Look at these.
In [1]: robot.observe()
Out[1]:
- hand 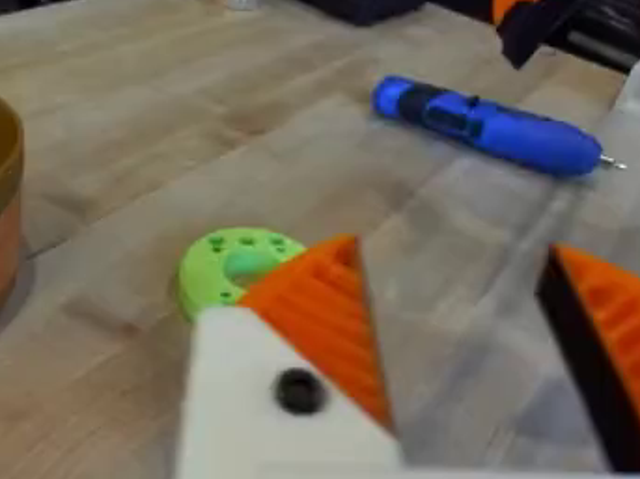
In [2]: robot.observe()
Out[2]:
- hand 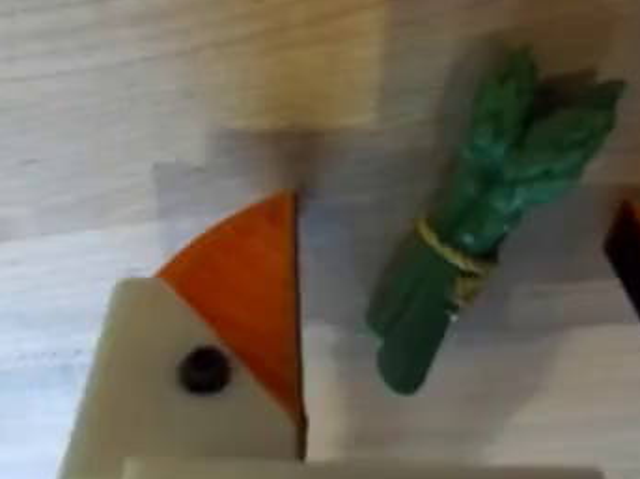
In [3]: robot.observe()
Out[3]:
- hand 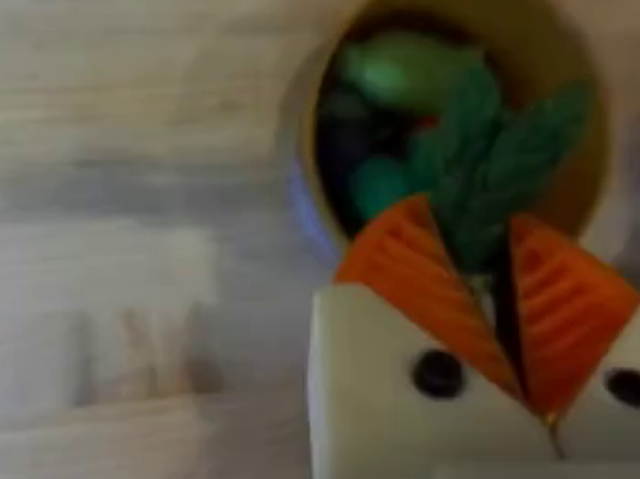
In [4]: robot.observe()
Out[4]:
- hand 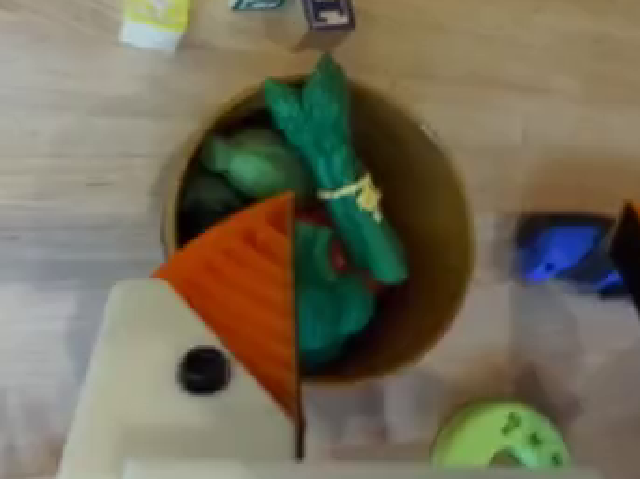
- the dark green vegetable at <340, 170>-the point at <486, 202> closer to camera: The dark green vegetable at <340, 170>.
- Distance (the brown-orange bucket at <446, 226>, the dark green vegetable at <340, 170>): 6.1 centimeters.
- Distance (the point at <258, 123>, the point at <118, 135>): 9.3 centimeters.
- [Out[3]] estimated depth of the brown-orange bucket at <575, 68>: 31.4 centimeters.
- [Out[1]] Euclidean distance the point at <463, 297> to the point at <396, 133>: 22.5 centimeters.
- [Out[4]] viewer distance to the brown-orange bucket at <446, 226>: 33.3 centimeters.
